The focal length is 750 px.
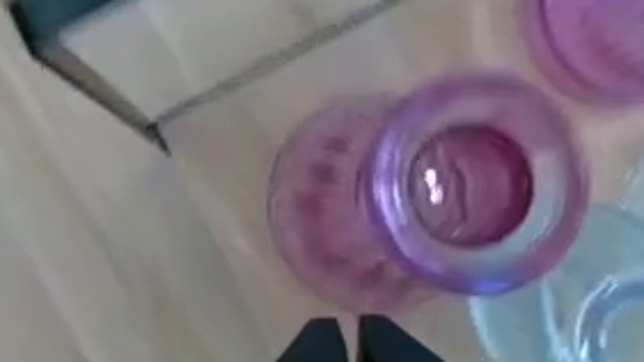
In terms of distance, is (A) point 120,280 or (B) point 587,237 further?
(A) point 120,280

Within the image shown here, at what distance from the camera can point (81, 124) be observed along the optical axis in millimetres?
297

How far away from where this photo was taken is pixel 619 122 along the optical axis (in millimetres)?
266

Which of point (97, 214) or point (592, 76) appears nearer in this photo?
point (592, 76)

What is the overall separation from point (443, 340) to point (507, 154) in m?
0.149

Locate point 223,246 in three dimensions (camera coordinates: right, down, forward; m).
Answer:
(-0.034, 0.023, 0.256)

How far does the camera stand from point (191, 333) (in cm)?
29.5

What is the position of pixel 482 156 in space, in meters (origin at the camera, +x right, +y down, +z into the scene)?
(0.025, -0.004, 0.120)

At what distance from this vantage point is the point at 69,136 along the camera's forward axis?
297 mm

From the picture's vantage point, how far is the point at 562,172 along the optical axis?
121 mm

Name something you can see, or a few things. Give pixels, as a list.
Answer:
- pink vase [434,218]

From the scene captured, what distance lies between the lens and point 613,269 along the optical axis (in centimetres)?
18.7

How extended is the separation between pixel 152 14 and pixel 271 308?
13.1cm

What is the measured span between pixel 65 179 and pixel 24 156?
19 mm

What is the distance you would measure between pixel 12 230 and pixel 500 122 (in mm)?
233

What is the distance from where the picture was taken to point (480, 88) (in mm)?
119

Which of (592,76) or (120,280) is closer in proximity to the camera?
(592,76)

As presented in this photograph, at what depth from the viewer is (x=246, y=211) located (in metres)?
0.256
